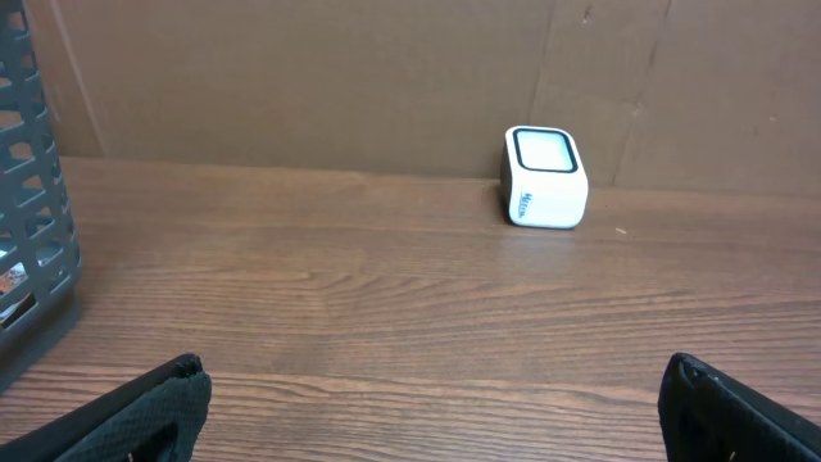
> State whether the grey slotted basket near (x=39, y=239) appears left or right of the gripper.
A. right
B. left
B.
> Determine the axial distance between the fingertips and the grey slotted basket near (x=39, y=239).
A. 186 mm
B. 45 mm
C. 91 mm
A.
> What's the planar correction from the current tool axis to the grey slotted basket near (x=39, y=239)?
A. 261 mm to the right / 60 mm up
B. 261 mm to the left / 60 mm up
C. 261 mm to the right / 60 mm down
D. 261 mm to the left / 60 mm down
D.
